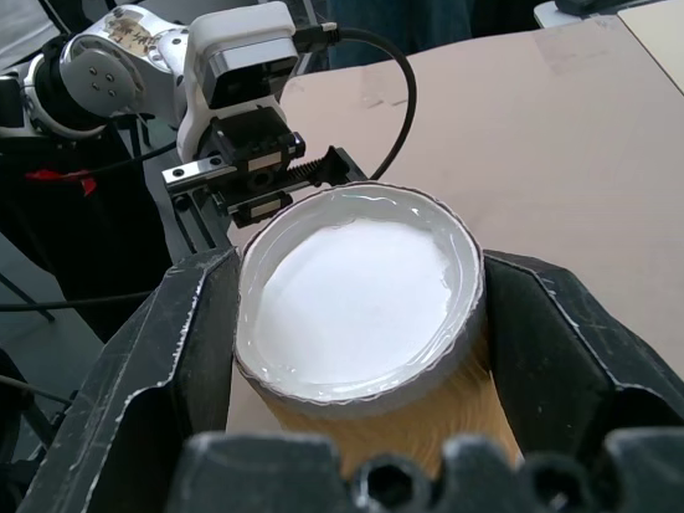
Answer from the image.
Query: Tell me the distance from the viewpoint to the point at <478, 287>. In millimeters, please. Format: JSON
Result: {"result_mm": 93}
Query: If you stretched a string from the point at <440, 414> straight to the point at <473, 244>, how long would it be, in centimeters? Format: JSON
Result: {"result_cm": 3.4}
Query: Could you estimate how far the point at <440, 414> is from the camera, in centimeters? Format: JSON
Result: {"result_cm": 9.5}
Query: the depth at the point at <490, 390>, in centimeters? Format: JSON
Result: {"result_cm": 10.3}
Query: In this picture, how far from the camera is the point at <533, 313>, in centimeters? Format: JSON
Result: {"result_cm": 7.8}
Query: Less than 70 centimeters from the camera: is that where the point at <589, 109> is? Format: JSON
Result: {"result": true}
